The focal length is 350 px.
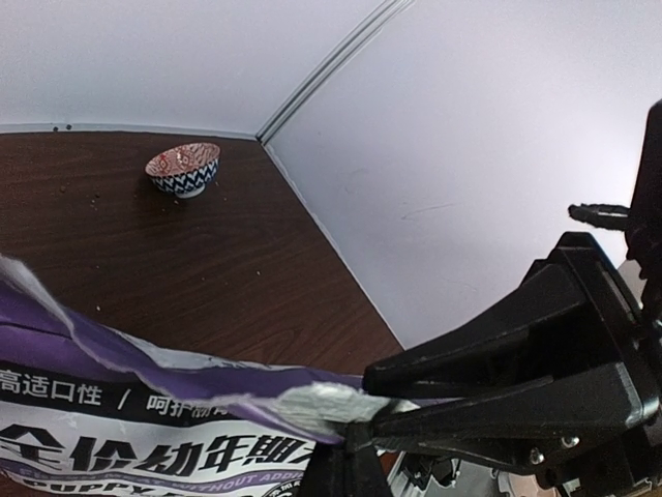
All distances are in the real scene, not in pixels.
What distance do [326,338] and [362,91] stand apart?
1.743 ft

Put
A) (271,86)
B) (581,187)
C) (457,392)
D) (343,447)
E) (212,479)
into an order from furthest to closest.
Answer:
1. (271,86)
2. (581,187)
3. (212,479)
4. (457,392)
5. (343,447)

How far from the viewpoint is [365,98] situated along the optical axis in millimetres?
719

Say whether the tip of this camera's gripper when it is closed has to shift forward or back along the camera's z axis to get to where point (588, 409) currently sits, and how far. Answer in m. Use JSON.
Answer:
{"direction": "back", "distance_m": 0.020}

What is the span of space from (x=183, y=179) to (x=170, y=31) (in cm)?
24.0

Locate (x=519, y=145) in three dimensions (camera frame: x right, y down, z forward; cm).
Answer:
(35.4, -22.4, 60.0)

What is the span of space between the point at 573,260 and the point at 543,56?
0.67m

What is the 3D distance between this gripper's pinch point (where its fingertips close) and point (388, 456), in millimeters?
495

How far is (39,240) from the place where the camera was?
0.960ft

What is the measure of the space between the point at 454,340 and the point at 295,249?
1.848ft

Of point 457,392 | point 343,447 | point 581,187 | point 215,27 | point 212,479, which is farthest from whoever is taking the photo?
point 581,187

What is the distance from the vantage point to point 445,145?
668 millimetres

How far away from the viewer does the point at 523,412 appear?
0.08 metres

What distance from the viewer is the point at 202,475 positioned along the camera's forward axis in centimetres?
13.4

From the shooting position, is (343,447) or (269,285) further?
(269,285)

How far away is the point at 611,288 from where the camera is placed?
3.87 inches

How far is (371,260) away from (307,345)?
31.4 cm

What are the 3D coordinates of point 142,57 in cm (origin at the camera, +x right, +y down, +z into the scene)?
(-30.3, -30.8, 41.3)

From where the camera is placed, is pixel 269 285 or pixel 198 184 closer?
pixel 198 184

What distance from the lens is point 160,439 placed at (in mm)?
111

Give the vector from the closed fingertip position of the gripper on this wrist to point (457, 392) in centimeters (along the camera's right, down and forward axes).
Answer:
(4.0, -0.7, 1.7)

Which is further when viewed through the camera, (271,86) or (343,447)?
(271,86)

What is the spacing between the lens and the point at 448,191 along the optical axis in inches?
26.95

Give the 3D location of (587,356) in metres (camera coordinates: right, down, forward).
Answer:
(0.083, 0.033, 0.094)

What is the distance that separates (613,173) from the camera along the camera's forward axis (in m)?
0.52

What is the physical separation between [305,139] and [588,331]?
790 millimetres

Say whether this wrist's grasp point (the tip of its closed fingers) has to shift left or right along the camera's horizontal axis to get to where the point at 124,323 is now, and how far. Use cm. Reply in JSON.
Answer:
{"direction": "left", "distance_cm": 24.0}
